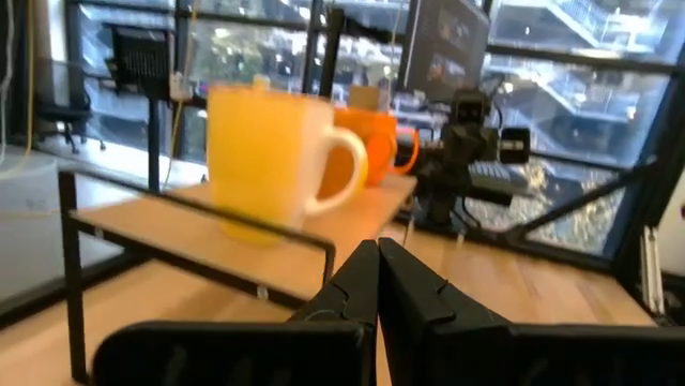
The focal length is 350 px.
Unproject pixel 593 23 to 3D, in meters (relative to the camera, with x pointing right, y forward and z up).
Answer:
(1.845, 2.551, 1.290)

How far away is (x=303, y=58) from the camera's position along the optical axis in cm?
351.1

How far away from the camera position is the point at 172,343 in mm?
35

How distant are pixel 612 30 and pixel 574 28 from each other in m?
0.251

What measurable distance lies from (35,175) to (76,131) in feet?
3.261

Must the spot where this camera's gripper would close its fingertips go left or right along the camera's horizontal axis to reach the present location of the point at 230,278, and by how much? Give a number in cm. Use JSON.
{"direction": "left", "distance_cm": 7.8}

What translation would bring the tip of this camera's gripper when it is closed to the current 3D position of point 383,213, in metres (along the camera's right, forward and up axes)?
(0.029, 0.245, 0.001)

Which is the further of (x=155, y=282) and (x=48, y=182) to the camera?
(x=48, y=182)

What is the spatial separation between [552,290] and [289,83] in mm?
3389

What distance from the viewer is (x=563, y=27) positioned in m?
2.654

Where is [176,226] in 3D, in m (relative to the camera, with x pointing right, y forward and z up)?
(-0.122, 0.248, -0.022)

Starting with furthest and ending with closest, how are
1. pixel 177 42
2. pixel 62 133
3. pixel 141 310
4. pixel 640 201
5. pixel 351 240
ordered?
pixel 62 133, pixel 177 42, pixel 640 201, pixel 141 310, pixel 351 240

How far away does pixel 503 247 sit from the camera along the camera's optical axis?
0.738 meters

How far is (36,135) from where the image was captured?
3247mm

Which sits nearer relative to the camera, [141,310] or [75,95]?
[141,310]

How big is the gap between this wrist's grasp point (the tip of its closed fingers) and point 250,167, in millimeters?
132

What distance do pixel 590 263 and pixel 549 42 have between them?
105.56 inches

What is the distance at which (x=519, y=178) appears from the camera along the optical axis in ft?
3.580

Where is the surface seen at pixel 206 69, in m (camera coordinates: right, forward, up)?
(-1.458, 3.600, 1.329)

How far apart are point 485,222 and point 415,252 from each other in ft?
0.835

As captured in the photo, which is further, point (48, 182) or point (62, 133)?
point (62, 133)

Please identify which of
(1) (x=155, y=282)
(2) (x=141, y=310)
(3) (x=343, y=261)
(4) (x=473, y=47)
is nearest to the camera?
(3) (x=343, y=261)

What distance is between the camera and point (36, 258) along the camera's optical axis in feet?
5.547

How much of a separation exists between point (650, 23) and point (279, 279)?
343.1 centimetres

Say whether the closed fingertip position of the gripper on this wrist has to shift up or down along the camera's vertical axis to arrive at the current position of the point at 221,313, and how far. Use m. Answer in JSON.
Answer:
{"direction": "down", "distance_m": 0.112}

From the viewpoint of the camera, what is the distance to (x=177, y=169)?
3171mm

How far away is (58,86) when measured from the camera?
3333 millimetres
